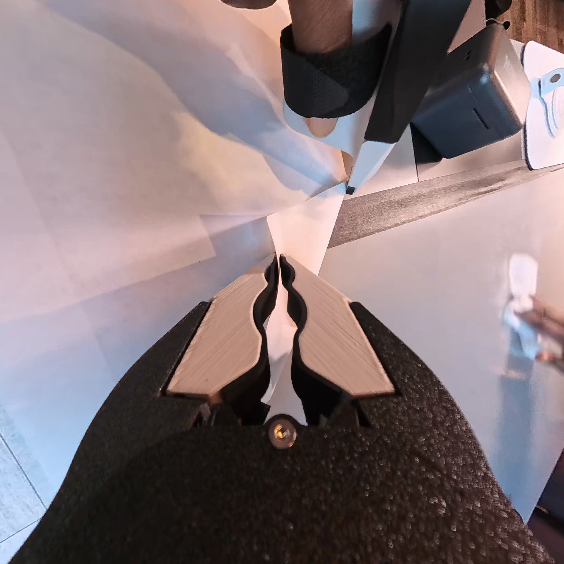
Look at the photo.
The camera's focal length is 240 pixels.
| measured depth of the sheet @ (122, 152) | 112 mm. |
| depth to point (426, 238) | 235 mm. |
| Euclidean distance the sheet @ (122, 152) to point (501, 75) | 251 mm. |
